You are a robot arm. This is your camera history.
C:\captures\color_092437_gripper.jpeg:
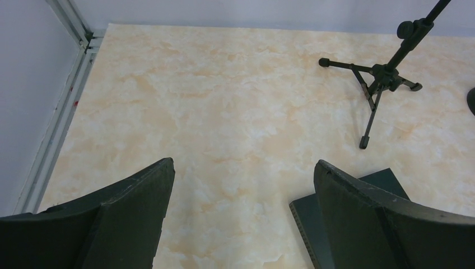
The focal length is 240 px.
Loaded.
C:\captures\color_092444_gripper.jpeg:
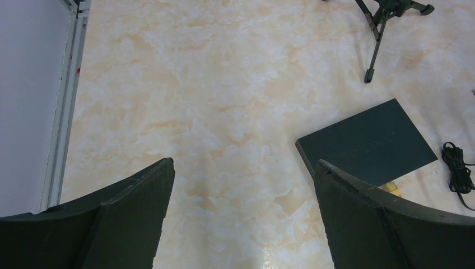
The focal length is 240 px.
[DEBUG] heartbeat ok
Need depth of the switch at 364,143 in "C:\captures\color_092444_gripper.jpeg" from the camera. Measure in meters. approximately 0.328 m
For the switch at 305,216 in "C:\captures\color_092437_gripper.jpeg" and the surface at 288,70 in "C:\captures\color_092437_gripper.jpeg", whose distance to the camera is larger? the surface at 288,70 in "C:\captures\color_092437_gripper.jpeg"
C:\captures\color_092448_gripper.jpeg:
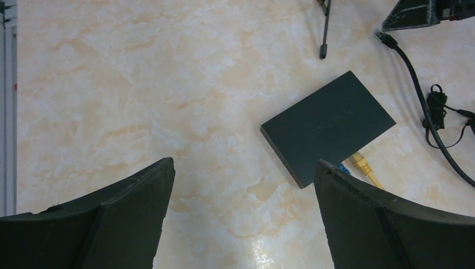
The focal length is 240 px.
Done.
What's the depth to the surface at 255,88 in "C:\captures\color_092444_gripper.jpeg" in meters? approximately 0.391 m
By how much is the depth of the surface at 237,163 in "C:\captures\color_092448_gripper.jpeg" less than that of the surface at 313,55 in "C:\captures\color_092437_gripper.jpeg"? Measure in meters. 0.156 m
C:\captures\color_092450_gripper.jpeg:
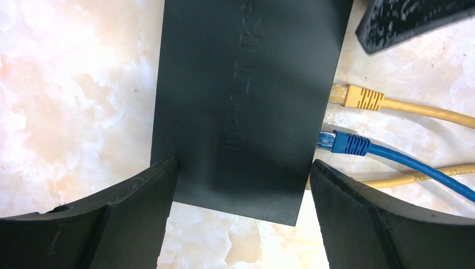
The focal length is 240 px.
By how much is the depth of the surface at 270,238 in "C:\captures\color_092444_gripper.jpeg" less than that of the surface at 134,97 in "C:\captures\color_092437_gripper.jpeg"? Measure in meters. 0.105 m
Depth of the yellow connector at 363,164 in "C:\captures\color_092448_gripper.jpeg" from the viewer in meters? approximately 0.321 m
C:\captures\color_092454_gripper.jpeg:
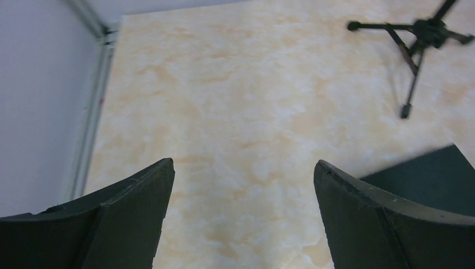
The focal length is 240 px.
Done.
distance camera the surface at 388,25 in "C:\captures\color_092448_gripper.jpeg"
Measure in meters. approximately 0.350 m
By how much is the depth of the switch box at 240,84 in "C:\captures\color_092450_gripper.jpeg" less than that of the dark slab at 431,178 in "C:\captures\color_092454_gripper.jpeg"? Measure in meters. 0.154 m
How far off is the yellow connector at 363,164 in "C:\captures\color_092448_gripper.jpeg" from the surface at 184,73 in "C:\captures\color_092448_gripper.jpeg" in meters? approximately 0.291 m
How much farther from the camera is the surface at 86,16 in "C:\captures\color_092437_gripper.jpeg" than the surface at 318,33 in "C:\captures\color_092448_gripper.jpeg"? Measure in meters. 0.096 m
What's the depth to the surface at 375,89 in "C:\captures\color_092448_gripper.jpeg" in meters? approximately 0.372 m
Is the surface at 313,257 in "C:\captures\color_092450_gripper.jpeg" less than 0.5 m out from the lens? yep
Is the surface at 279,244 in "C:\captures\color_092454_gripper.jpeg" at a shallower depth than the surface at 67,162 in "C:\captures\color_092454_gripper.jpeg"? yep
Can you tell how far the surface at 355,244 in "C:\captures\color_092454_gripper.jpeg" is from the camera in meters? approximately 0.092 m
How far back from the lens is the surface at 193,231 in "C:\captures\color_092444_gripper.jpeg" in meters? approximately 0.323 m
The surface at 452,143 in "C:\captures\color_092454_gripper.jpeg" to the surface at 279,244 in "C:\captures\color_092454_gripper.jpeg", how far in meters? approximately 0.256 m
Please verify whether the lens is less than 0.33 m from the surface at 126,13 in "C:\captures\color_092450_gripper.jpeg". yep
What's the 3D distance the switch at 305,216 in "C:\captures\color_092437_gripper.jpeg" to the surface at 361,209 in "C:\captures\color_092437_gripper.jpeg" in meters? approximately 0.244 m
